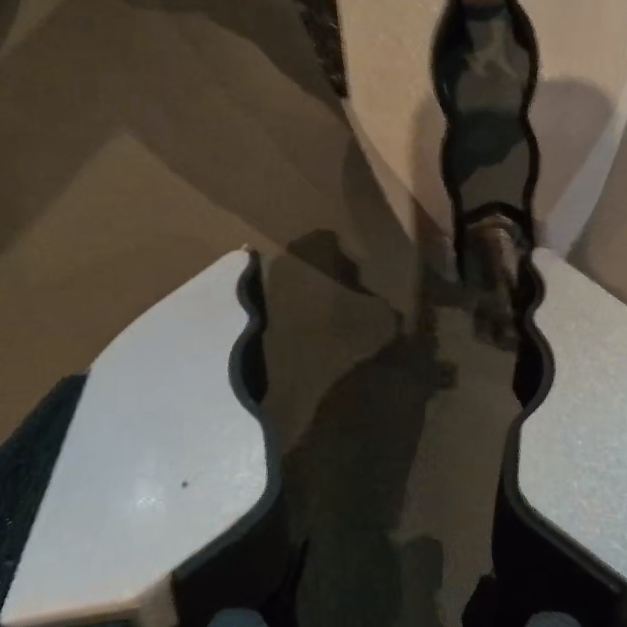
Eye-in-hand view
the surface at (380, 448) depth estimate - 159 mm
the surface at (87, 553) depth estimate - 70 mm
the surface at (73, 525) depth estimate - 73 mm
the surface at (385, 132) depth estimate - 147 mm
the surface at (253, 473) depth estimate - 76 mm
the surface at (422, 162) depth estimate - 146 mm
